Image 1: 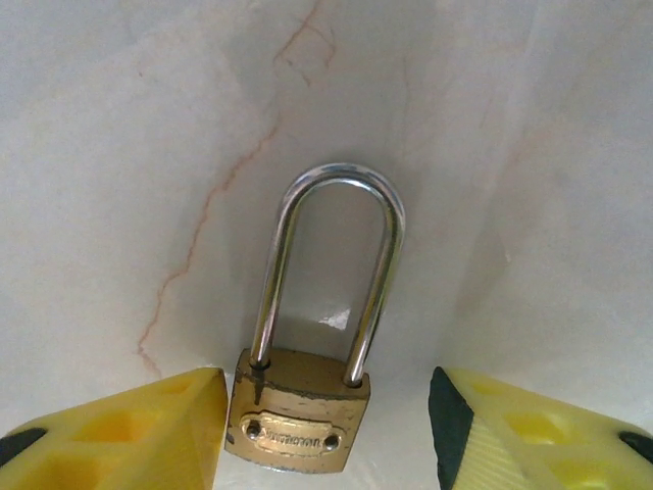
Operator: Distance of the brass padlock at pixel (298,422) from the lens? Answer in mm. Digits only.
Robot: 84
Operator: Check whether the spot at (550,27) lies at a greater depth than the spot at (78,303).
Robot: no
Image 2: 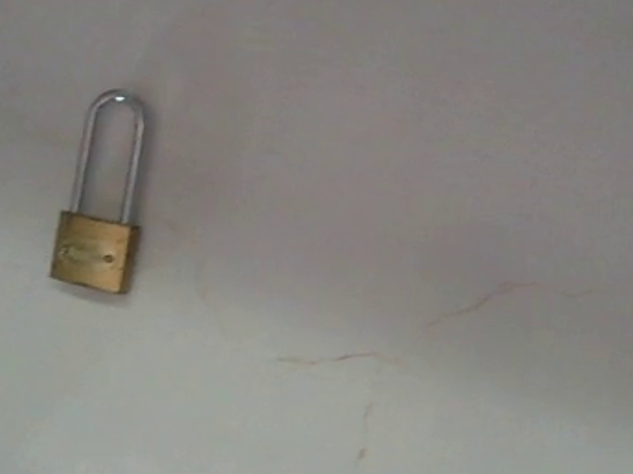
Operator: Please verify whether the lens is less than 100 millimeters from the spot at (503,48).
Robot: no
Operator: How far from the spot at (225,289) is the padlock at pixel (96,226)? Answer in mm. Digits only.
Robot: 52
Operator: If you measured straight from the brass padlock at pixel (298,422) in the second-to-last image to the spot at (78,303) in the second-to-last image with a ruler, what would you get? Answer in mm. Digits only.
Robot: 55
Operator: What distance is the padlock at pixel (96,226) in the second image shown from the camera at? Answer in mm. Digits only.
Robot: 260
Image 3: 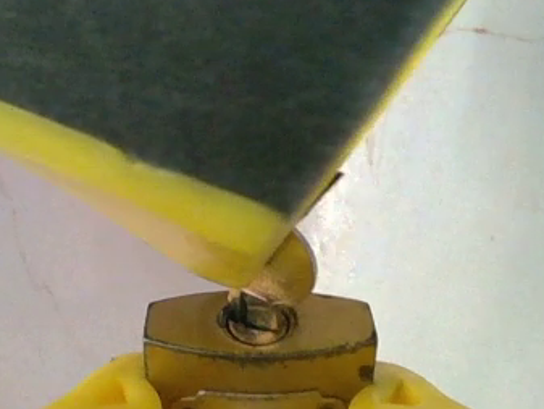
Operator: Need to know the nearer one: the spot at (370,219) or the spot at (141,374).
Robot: spot at (141,374)
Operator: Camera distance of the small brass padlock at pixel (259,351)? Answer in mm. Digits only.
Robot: 79
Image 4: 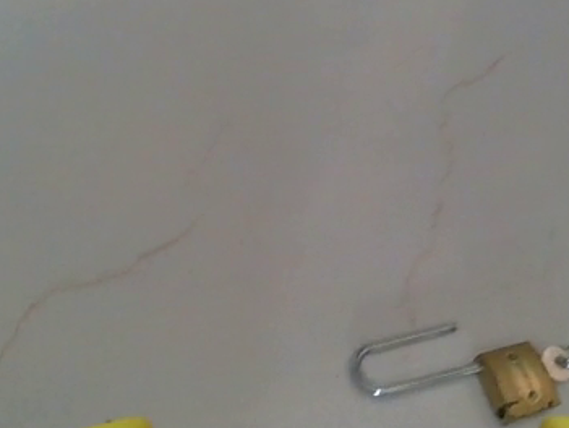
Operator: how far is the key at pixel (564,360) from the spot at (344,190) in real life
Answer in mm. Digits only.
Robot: 128
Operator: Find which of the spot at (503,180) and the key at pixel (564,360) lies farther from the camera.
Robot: spot at (503,180)
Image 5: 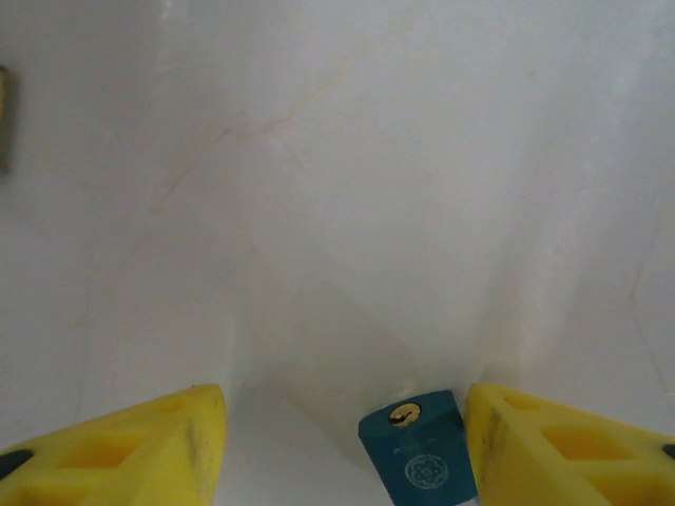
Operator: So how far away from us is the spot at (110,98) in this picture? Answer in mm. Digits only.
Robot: 90
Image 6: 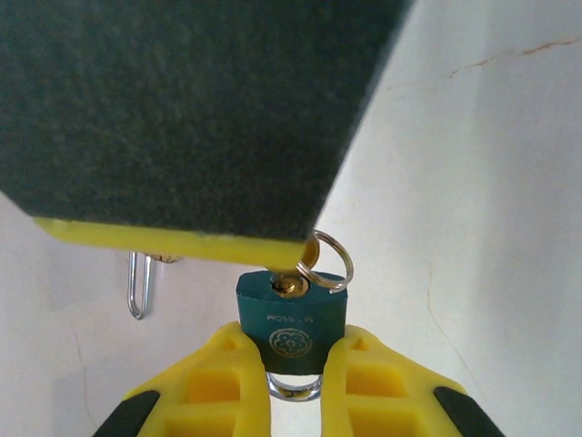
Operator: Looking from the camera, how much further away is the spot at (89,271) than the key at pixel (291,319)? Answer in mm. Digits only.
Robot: 204
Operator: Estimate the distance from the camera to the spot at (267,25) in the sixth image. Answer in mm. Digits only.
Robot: 26
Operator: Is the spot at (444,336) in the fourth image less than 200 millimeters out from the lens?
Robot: no
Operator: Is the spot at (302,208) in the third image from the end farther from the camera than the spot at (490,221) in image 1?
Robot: yes
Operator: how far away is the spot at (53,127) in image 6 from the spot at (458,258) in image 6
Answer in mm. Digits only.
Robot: 144
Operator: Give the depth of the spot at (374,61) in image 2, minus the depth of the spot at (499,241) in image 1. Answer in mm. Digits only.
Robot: 173
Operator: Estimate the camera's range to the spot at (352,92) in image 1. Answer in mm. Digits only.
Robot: 69
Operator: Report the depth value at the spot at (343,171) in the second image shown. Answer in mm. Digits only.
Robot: 254
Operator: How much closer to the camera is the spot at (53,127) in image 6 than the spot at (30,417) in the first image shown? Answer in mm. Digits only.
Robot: 70
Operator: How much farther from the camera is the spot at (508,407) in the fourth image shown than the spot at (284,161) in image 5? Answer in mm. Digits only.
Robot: 159
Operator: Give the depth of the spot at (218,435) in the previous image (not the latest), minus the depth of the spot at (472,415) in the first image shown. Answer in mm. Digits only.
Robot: 22
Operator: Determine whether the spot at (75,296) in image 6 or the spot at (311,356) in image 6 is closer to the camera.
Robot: spot at (311,356) in image 6
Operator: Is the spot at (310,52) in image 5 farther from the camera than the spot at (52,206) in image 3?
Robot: no
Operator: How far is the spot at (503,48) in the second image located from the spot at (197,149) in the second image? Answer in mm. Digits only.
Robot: 111
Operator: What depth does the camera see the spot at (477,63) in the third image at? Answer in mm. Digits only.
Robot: 158
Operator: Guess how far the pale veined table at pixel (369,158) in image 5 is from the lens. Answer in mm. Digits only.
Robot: 90
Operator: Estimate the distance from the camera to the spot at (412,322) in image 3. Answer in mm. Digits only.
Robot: 168
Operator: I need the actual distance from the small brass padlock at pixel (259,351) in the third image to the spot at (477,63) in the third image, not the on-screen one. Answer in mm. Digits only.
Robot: 109
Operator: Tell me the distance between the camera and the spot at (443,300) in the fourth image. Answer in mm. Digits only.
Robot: 287
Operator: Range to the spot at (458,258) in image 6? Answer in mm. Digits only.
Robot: 143
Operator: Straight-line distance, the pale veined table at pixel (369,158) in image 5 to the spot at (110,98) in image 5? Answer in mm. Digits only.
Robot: 58
